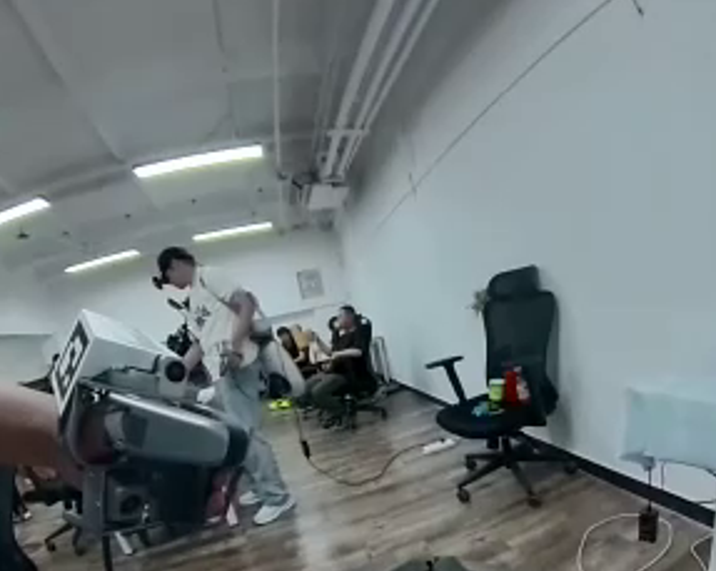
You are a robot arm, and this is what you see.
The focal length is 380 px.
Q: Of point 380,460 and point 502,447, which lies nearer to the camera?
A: Point 502,447
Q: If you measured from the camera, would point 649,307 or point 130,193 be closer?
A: Point 649,307
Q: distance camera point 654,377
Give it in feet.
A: Approximately 2.3 ft
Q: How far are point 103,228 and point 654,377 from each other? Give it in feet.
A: Approximately 21.5 ft
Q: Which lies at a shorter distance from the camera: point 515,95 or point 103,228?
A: Point 515,95
